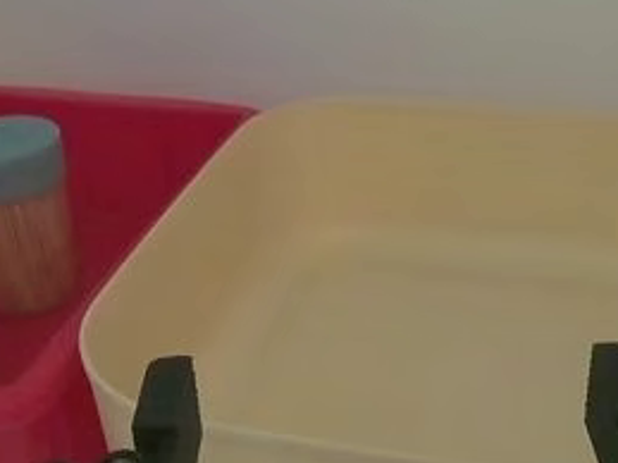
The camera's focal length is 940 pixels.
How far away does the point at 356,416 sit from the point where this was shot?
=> 39.1 centimetres
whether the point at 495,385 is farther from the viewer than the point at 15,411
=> yes
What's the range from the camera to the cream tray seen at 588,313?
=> 43.9 centimetres
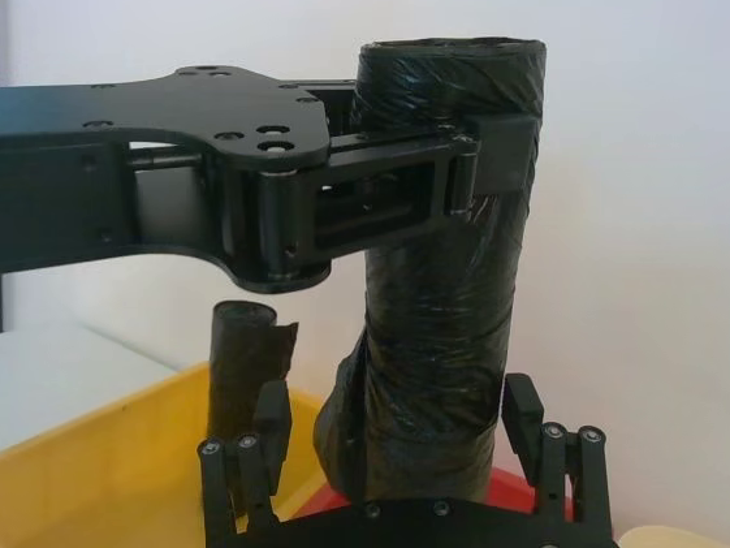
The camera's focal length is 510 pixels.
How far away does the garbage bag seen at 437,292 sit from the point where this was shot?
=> 13.7 centimetres
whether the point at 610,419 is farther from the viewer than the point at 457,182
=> yes
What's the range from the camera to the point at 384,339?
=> 15.1 centimetres
